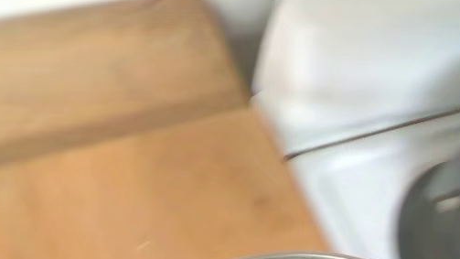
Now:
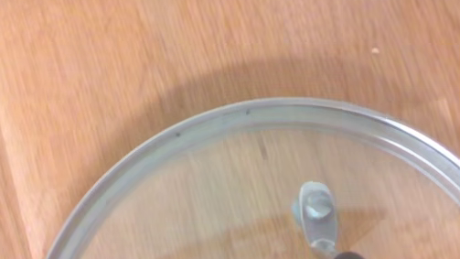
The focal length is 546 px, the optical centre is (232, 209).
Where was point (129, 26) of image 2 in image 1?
[2, 252]
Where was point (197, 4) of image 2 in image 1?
[42, 235]
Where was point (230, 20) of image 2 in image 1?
[61, 242]
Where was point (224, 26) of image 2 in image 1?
[58, 246]
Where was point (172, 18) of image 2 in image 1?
[27, 245]
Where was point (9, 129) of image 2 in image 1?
out of view
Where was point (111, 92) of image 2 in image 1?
out of view
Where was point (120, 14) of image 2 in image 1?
out of view
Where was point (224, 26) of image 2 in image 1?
[58, 245]
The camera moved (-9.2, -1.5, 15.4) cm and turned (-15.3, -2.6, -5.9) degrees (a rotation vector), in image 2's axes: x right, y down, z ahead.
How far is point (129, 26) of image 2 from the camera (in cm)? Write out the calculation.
In image 1: (2, 252)
Lens distortion: small
Without the rotation = (2, 252) rotated by (15.3, 2.6, 5.9) degrees = (31, 83)
Shift in x = 31 - 129 = -98 px
Pixels from centre = 31 - 232 = -201 px
Depth = (focal length · move right - pixels from centre · move ahead) / shift = (546 · (-9.2) - (-201) · 15.4) / (-98) = (-5023.2 - (-3095.4)) / (-98) = -1927.8 / (-98) = 19.7 cm
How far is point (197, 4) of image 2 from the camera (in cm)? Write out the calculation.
In image 1: (42, 235)
Lens distortion: small
Without the rotation = (42, 235) rotated by (15.3, 2.6, 5.9) degrees = (71, 69)
Shift in x = 71 - 197 = -126 px
Pixels from centre = 71 - 232 = -161 px
Depth = (focal length · move right - pixels from centre · move ahead) / shift = (546 · (-9.2) - (-161) · 15.4) / (-126) = (-5023.2 - (-2479.4)) / (-126) = -2543.8 / (-126) = 20.2 cm
